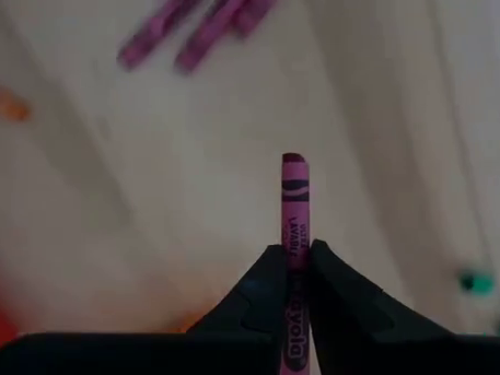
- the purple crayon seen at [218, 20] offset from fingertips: Left by 28 mm / up by 73 mm / forward by 64 mm
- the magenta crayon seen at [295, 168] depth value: 98 mm
